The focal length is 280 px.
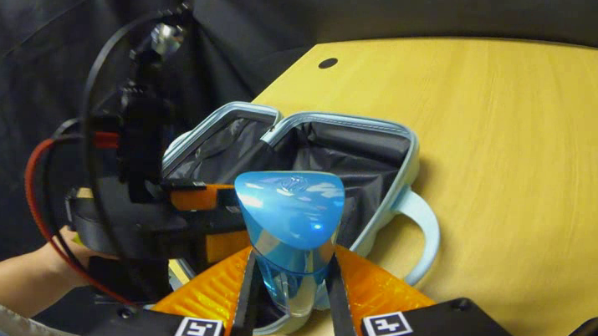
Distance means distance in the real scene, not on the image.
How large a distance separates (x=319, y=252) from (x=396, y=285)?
4.4 centimetres

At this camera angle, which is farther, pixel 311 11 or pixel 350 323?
pixel 311 11

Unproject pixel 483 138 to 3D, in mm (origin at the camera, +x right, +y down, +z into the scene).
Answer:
(255, -36, 311)

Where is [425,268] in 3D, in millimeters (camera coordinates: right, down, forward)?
(107, 102, 201)

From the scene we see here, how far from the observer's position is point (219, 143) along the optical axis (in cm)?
49.5

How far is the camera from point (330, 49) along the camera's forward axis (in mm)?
670

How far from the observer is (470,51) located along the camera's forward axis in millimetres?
418

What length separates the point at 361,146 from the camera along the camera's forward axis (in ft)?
1.137

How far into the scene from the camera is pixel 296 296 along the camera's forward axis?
128mm

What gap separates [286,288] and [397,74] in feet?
1.645

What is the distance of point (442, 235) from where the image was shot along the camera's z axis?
0.893ft

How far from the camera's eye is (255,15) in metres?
0.688

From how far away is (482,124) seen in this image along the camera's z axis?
0.322 m

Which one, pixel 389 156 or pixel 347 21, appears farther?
pixel 347 21

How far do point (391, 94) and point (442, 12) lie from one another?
0.849 ft

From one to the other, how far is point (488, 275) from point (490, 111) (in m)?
0.268

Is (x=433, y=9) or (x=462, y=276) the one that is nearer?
(x=462, y=276)

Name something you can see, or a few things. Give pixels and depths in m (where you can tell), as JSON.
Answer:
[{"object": "suitcase", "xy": [391, 158], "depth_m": 0.321}, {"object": "table", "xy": [549, 175]}, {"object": "blue bottle", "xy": [291, 225], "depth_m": 0.092}]
